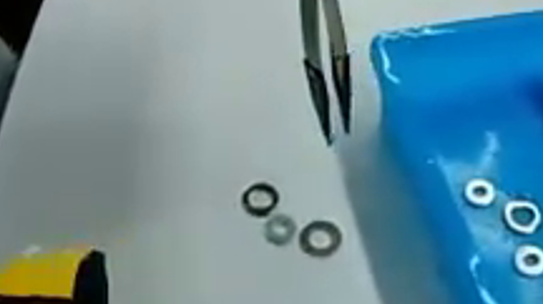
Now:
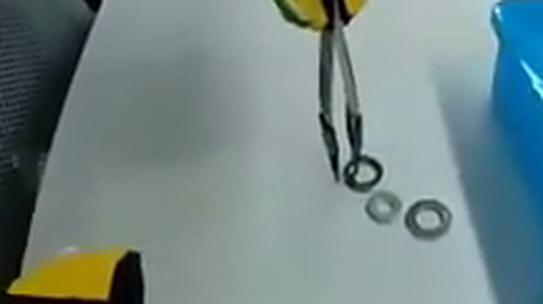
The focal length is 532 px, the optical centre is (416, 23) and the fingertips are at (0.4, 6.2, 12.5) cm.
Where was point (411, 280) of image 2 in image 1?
[304, 295]
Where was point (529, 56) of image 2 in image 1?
[410, 86]
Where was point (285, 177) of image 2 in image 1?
[194, 202]
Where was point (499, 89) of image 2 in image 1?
[386, 116]
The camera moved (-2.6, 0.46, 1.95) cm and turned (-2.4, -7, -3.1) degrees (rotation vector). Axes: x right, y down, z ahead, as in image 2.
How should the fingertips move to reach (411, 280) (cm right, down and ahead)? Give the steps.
Same point in image 1: (304, 295)
Lens distortion: too large to triangulate
Depth ≈ 19.3 cm
Right of the camera ≈ -0.2 cm
Down from the camera ≈ 10.2 cm
From the fingertips = (right, down, depth) − fingertips = (-0.2, 10.2, 19.3) − (0.4, 6.2, 12.5) = (-0.6, 4.0, 6.8) cm
Would the fingertips close on that exact spot? no
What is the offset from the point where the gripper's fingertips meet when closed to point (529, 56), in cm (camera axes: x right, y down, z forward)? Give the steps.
Same point in image 1: (410, 86)
Lens distortion: small
Corrected for the turn = (410, 86) rotated by (2.4, 7, 3.1) degrees = (472, 65)
Parallax in x = 472 − 529 = -57 px
Pixels from centre = 472 − 416 = 56 px
Depth = (focal length × move right − pixels from centre × move ahead) ÷ parallax = (532 × (-2.6) − 56 × 1.95) ÷ (-57) = (-1383.2 − 109.2) ÷ (-57) = -1492.4 ÷ (-57) = 26.2 cm
Right of the camera = (x − centre x) × depth ÷ focal length = (529 − 416) × 26.2 ÷ 532 = 5.6 cm
Down from the camera = (y − centre y) × depth ÷ focal length = (56 − 23) × 26.2 ÷ 532 = 1.6 cm
From the fingertips = (right, down, depth) − fingertips = (5.6, 1.6, 26.2) − (0.4, 6.2, 12.5) = (5.2, -4.6, 13.7) cm
Would the fingertips close on that exact spot? no
